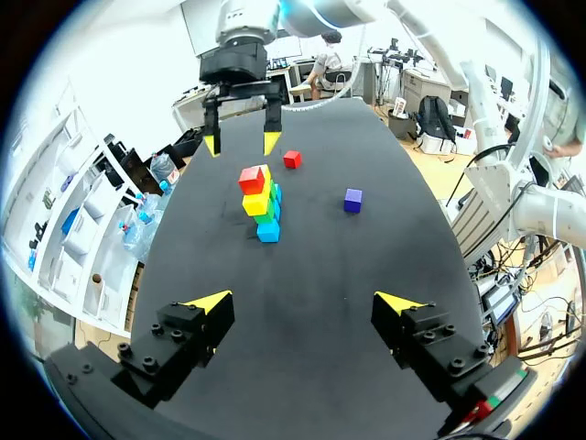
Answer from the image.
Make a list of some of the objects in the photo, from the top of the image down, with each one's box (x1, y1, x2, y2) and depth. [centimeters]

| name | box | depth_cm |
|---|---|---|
| office chair | [324, 71, 353, 97] | 163.6 |
| black backpack | [417, 96, 456, 144] | 132.8 |
| red cube | [283, 150, 301, 169] | 43.1 |
| red cube | [239, 166, 265, 195] | 26.6 |
| yellow cube | [243, 168, 271, 216] | 28.4 |
| clear plastic bottle | [157, 181, 174, 211] | 110.2 |
| purple cube | [344, 189, 363, 213] | 33.0 |
| green cube | [254, 200, 275, 225] | 31.3 |
| blue cube | [257, 219, 280, 243] | 31.8 |

